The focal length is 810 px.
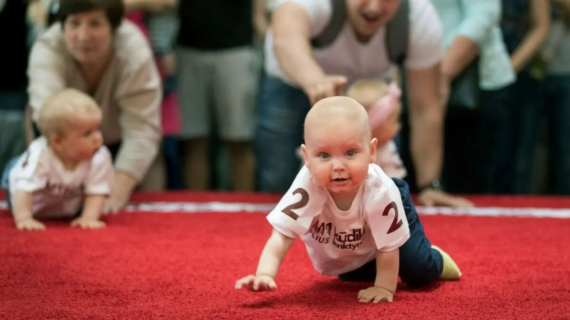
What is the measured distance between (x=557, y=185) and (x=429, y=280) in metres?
2.49

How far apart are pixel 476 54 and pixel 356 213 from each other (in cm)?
206

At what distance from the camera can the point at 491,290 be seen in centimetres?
184

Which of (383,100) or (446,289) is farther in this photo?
(383,100)

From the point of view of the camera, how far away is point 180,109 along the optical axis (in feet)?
12.6

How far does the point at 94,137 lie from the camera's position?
2.70m

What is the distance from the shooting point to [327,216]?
1.73 metres

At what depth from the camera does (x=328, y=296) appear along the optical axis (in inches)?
70.1

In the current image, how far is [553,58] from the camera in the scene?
4.02 metres

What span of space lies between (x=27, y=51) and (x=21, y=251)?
70.4 inches

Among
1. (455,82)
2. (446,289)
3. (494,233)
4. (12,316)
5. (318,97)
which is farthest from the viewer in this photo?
(455,82)

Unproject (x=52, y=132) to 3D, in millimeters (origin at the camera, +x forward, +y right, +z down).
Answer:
(2670, -762, -92)

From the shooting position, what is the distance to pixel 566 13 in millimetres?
4016

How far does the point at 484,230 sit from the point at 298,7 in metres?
1.01

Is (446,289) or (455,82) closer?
(446,289)

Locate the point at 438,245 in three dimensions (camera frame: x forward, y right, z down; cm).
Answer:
(245, 46, 26)

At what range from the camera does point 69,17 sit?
3029 millimetres

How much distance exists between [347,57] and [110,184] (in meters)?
0.99

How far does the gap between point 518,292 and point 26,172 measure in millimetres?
1658

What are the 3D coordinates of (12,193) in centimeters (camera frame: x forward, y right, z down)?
(275, -92, 11)

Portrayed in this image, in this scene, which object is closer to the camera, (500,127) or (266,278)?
(266,278)

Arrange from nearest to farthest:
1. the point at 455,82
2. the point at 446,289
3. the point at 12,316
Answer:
1. the point at 12,316
2. the point at 446,289
3. the point at 455,82

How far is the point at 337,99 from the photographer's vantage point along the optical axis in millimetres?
1654
